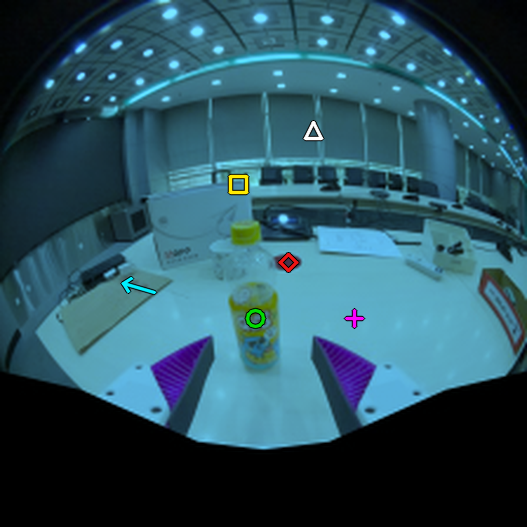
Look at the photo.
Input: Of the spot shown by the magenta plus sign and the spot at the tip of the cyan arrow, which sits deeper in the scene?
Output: spot at the tip of the cyan arrow
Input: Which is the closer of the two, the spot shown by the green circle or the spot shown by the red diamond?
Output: spot shown by the green circle
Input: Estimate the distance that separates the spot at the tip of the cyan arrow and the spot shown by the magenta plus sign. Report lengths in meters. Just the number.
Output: 0.624
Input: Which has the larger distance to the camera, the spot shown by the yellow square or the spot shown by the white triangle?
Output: spot shown by the white triangle
